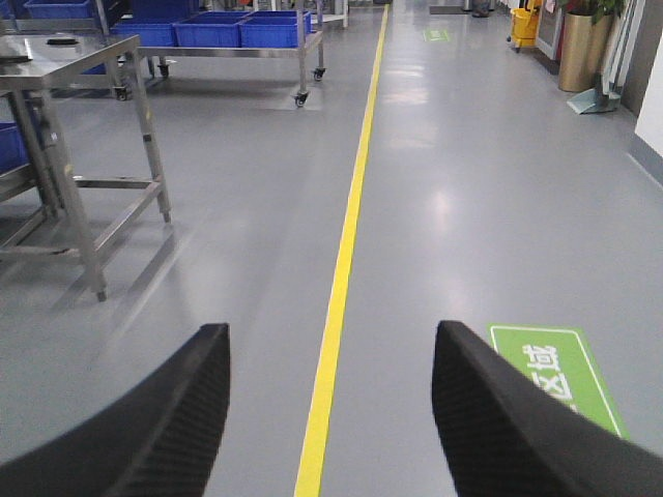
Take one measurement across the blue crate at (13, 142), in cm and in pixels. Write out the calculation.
Actual size ≈ 18.5 cm
Opposite edges: (13, 123), (13, 168)
Size in the image = 168 - 123 = 45 px
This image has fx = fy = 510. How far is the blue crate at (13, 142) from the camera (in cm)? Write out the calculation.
Depth = focal length · actual size / size in the image = 510 · 18.5 / 45 = 209.7 cm
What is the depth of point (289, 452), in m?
1.274
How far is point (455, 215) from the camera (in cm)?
228.3
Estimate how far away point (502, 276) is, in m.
1.884
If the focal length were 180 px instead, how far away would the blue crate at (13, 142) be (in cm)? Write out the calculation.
Depth = focal length · actual size / size in the image = 180 · 18.5 / 45 = 74.0 cm
